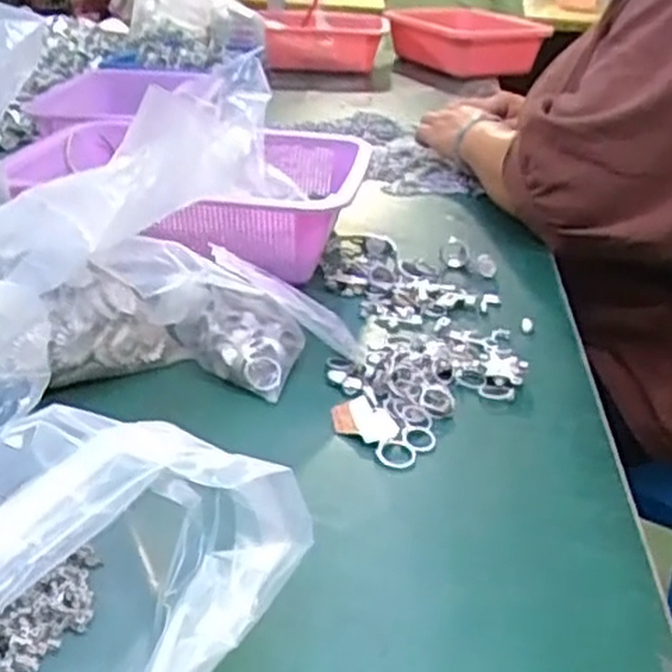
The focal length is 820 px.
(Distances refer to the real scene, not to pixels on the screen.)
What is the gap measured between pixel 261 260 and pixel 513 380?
232 mm

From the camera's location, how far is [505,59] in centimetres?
134.7

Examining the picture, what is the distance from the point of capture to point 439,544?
41.6 centimetres

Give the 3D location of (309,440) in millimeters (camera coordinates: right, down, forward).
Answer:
(-16, 62, 485)

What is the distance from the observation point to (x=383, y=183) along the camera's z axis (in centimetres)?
93.0

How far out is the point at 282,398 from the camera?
525 millimetres

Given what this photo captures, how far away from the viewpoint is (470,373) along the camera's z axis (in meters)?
0.548

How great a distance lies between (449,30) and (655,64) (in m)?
0.741

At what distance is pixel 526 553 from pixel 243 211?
328 millimetres

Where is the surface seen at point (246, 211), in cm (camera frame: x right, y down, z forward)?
(-6.7, -9.3, 61.3)

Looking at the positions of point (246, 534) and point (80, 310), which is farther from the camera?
point (80, 310)

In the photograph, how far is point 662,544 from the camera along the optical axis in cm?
134.1

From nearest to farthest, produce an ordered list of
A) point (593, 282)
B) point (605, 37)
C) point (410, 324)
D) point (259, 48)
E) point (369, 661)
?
point (369, 661) < point (410, 324) < point (605, 37) < point (593, 282) < point (259, 48)

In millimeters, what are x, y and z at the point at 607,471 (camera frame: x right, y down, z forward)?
(151, 76, 467)

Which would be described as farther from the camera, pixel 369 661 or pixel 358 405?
pixel 358 405

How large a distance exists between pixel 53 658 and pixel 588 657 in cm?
22.5

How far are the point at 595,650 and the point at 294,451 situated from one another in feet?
0.621

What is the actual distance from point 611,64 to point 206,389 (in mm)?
427

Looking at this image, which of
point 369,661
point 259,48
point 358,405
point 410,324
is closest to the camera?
point 369,661

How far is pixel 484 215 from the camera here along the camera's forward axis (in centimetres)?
83.9

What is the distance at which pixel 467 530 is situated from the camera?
0.427 m

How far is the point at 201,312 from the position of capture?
56.7 centimetres

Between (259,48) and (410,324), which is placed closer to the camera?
(410,324)
